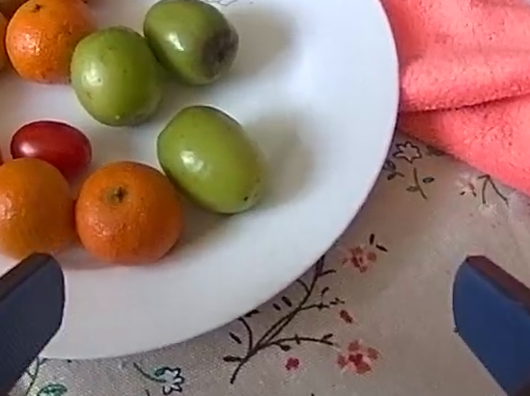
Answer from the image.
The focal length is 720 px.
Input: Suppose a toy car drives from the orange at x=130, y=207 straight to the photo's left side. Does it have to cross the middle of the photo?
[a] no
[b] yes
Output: a
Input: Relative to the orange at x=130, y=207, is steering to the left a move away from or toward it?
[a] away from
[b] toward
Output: b
